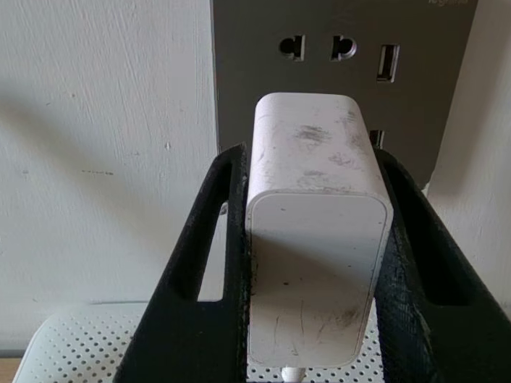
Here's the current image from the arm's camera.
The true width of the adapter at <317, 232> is 29 millimeters.
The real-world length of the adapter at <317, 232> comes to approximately 70 millimeters.
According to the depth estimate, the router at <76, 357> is 205 millimeters from the camera.
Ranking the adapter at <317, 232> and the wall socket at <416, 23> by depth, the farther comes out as the wall socket.
